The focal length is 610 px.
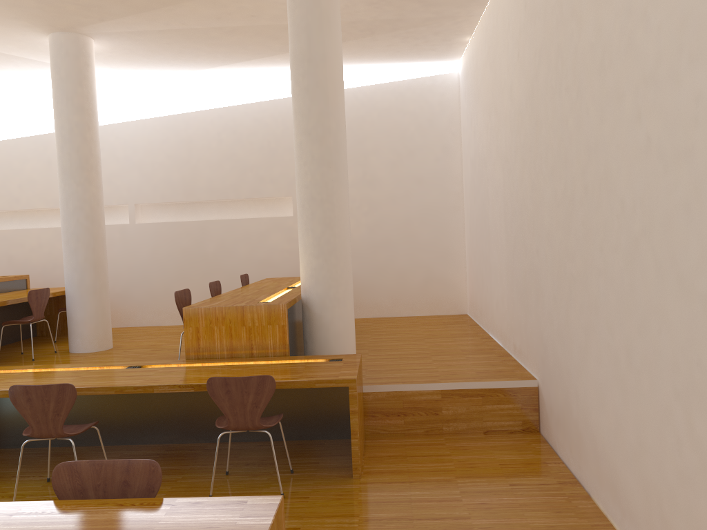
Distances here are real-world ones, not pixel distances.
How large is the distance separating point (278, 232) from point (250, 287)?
2.01 meters

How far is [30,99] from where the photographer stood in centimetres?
827

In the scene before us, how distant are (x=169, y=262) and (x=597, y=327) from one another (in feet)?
20.6

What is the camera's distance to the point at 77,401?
4.46 meters

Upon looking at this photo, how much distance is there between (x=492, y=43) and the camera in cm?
551

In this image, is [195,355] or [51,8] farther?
[51,8]

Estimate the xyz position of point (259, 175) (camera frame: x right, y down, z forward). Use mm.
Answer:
(-1238, -1174, 8040)

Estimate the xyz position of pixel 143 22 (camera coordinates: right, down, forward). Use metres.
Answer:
(-2.03, -2.35, 5.93)

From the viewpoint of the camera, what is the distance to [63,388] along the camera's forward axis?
11.2 feet

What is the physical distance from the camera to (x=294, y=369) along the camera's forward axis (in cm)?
394

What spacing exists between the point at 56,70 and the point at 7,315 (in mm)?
2934

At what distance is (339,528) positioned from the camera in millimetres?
3027

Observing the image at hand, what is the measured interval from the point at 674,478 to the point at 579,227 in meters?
1.41

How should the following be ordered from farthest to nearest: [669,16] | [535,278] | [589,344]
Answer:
[535,278] > [589,344] > [669,16]

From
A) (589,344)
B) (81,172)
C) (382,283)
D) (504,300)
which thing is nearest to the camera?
(589,344)

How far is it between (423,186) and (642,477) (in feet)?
18.7

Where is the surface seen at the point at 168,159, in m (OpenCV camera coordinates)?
(-2.44, -1.39, 8.09)

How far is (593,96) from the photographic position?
9.79 ft

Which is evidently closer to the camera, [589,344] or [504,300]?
[589,344]

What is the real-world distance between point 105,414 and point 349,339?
1.89 m

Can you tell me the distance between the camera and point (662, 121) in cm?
226

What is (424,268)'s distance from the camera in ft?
26.2

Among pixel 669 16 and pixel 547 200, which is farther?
pixel 547 200
